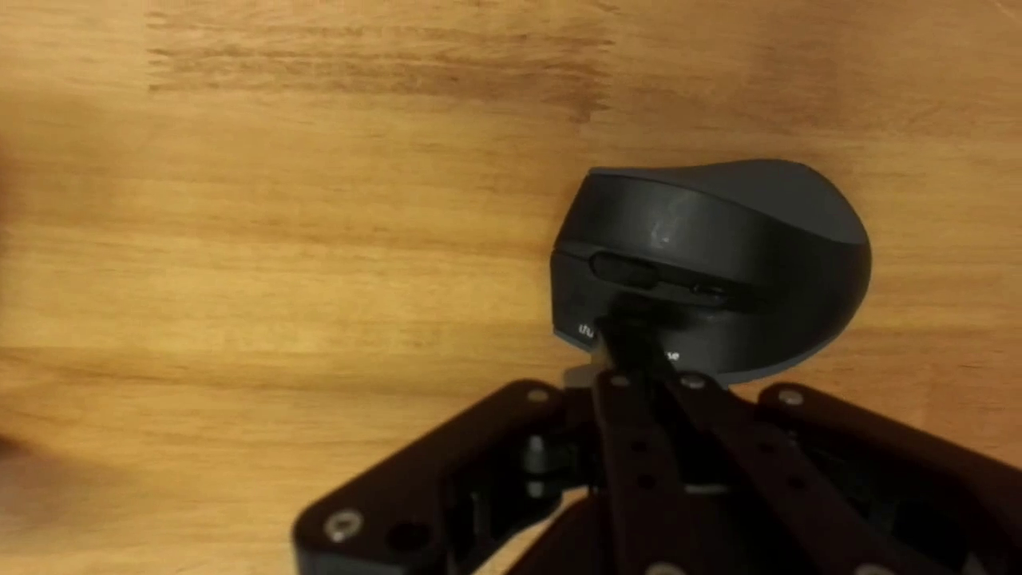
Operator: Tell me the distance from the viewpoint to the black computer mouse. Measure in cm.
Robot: 16.3 cm
